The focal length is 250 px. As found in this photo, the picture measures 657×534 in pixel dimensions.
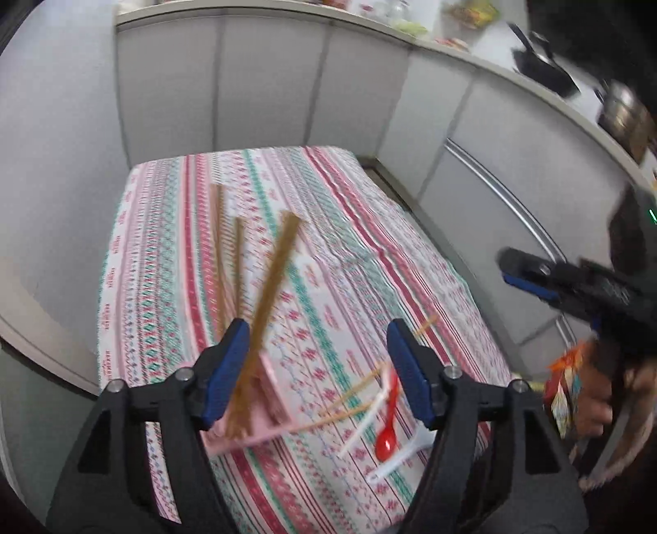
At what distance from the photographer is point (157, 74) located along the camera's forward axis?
56.6 cm

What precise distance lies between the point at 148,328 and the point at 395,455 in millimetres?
342

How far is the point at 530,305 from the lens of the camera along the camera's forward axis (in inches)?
23.90

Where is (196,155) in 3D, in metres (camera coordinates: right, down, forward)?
(-0.296, -0.256, 0.533)

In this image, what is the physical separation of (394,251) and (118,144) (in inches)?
38.34

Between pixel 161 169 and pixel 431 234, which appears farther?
pixel 431 234

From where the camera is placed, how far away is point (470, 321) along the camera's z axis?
38.3 centimetres

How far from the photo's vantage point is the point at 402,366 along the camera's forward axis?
0.314 ft

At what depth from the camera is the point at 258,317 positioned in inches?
6.88

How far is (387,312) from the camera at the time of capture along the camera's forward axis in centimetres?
36.2

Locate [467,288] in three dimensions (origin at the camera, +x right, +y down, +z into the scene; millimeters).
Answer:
(295, 56, 435)

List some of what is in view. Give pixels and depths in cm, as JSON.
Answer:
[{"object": "counter", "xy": [337, 247], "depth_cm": 43.3}, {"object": "white utensil", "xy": [366, 423], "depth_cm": 25.1}, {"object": "red spoon", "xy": [388, 427], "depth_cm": 24.9}, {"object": "pink holder", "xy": [263, 394], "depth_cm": 24.6}]

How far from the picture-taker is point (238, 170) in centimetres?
52.2

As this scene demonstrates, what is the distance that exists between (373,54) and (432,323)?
108.2 centimetres

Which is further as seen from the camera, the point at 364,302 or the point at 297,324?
the point at 364,302

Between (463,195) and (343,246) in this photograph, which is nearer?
(343,246)

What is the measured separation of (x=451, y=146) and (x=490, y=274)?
51.6cm

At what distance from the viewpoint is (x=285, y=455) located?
0.209m
